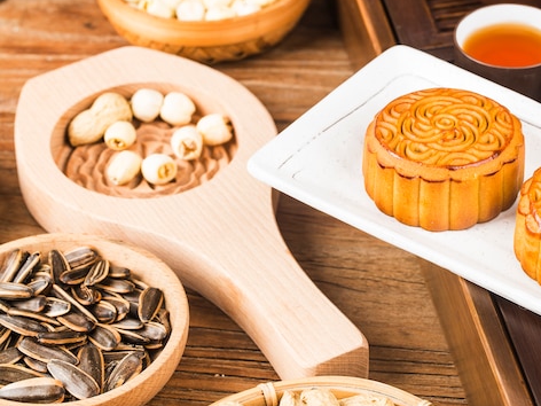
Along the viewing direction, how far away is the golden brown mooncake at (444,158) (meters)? Approximately 0.669 m.
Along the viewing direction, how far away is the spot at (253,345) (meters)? Approximately 0.718 m.
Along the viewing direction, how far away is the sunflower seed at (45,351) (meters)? Approximately 0.672 m.
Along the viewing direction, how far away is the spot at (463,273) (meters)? Approximately 0.659 m.
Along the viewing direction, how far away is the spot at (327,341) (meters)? Approximately 0.674 m.
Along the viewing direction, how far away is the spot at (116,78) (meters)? Approximately 0.803 m.
